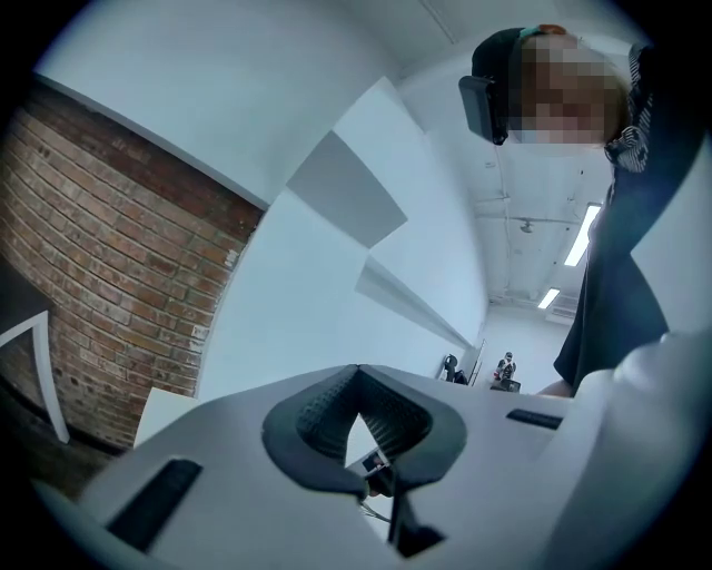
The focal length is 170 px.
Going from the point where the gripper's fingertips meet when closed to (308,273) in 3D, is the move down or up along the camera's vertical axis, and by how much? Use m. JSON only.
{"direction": "up", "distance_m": 0.100}

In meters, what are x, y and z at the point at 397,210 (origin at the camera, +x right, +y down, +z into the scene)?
(0.143, -0.275, 0.568)

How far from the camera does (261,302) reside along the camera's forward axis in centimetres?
46.5

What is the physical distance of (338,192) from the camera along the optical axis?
488mm

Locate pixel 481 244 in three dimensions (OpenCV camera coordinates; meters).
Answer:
(2.183, -0.760, 2.562)

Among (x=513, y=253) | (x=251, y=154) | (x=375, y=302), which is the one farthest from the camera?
(x=513, y=253)

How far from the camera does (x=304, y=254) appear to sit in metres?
0.529

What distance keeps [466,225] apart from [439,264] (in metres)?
0.976

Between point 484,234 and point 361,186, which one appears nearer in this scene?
point 361,186

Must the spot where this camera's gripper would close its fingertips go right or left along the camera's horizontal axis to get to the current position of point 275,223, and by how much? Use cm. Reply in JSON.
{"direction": "left", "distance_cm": 25.3}

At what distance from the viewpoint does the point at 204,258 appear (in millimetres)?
476

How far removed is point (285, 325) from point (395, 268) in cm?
60.3

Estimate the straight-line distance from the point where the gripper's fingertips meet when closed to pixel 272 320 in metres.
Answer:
0.474

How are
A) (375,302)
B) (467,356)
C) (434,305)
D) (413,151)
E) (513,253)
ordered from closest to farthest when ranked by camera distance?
(413,151), (375,302), (434,305), (513,253), (467,356)

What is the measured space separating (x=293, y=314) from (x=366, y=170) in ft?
1.667

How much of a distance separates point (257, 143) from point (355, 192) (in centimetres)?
36.9

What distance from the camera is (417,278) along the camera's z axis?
1046mm

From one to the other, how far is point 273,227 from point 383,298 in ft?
2.588

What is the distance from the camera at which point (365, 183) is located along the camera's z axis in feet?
1.560

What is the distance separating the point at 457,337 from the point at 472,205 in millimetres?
2018

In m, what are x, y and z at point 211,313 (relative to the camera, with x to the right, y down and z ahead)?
(-0.551, 0.099, 0.516)

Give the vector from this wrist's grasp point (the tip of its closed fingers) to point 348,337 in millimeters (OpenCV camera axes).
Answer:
(-61, 235, 820)

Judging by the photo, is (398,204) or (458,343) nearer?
(398,204)

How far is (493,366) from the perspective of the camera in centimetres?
328.4

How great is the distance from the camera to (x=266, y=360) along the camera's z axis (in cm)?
49.1

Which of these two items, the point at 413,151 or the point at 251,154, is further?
the point at 413,151

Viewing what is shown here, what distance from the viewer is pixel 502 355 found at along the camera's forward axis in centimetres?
329.5
